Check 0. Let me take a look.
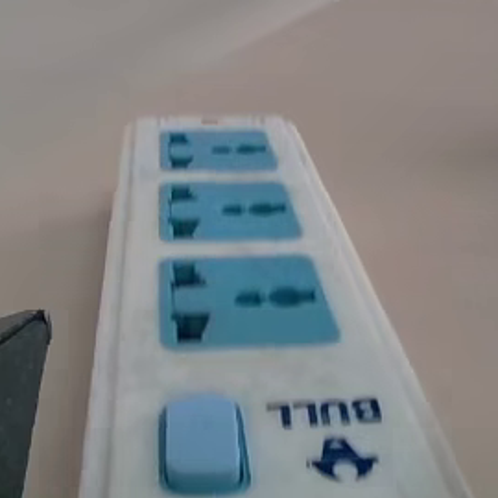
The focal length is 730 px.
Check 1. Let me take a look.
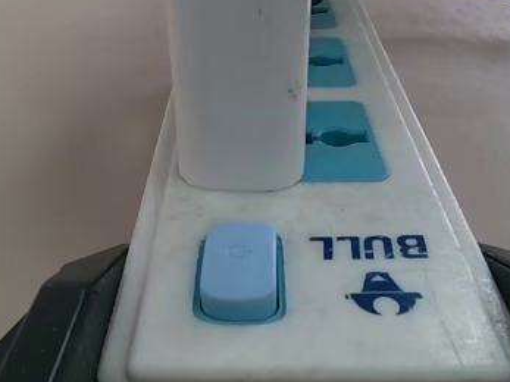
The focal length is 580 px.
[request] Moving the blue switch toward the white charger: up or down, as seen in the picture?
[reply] Up.
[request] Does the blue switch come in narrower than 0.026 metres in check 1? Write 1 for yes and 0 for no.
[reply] 1
